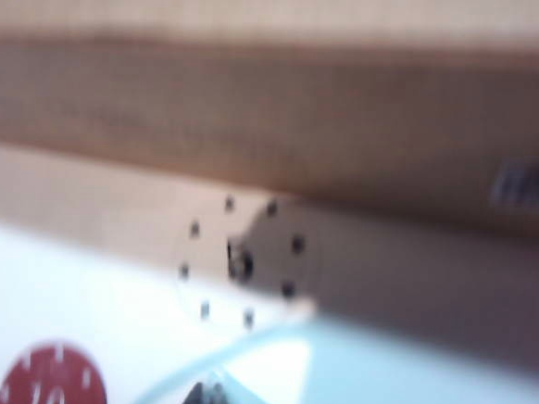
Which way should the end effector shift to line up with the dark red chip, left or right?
Left
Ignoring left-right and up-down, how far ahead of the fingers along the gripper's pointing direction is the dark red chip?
12 millimeters
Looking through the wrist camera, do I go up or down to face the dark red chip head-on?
Down
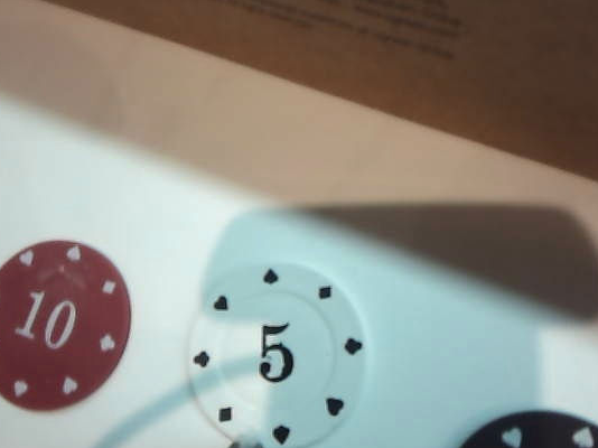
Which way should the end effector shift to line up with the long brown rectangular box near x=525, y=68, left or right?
Right
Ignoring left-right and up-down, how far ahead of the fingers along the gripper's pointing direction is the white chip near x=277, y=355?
18 millimeters
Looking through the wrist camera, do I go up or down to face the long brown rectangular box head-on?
Up
